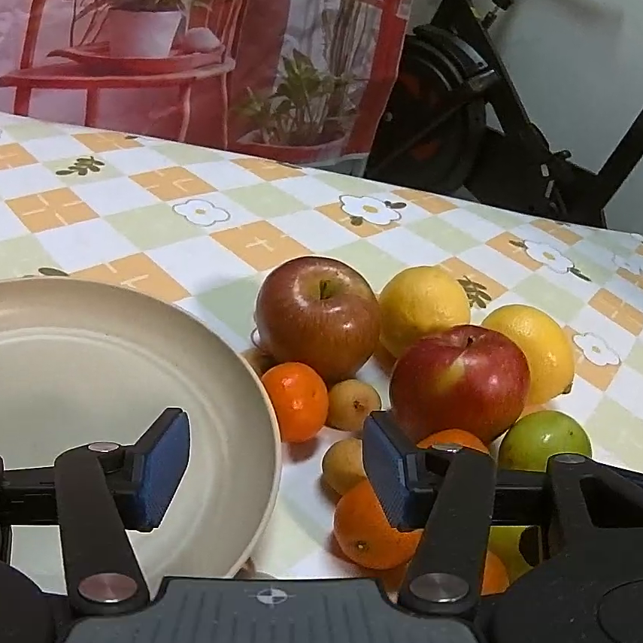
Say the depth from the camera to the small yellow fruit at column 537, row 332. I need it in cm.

28.8 centimeters

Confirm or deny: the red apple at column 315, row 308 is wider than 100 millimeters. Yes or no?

No

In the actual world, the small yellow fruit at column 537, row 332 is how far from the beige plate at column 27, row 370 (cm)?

26.8 centimeters

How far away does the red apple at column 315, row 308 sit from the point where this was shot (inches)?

10.5 inches

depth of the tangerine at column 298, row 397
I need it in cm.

24.7 centimeters

